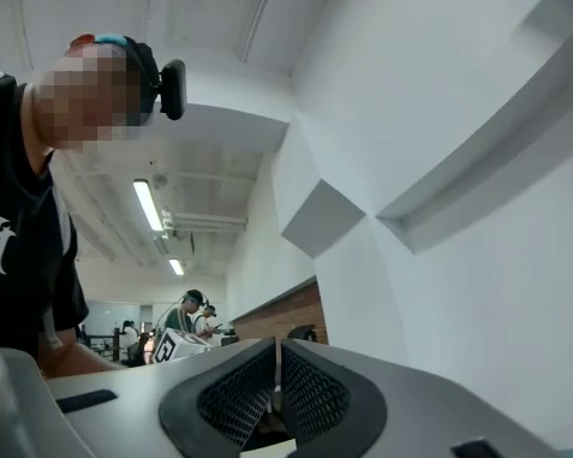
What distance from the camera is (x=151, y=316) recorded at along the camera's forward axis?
156.76 inches

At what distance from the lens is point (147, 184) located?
1.84 metres

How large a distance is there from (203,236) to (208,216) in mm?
999

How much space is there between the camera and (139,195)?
6.301 ft

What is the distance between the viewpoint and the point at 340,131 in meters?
0.79

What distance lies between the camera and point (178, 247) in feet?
10.49

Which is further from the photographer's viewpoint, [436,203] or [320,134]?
[320,134]

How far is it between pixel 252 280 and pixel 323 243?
5.424ft

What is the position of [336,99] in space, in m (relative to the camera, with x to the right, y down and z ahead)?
(0.256, -0.658, 0.815)

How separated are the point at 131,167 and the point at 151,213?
725mm

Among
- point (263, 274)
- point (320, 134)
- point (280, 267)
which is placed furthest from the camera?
point (263, 274)

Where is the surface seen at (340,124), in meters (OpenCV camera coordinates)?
(0.253, -0.493, 0.790)

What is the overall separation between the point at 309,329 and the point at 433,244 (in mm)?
656

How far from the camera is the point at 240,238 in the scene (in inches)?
123.19

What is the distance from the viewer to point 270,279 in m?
1.64

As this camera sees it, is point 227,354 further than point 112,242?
No

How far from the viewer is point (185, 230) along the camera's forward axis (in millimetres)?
2619

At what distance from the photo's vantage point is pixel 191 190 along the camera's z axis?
2.52 meters

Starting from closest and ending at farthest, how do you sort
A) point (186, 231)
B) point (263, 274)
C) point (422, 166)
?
point (422, 166) → point (263, 274) → point (186, 231)

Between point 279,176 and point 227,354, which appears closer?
point 227,354

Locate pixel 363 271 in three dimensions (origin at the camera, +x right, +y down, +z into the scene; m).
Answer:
(0.268, 0.142, 0.593)

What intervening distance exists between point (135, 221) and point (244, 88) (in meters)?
3.44

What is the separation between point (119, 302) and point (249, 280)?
14.976ft
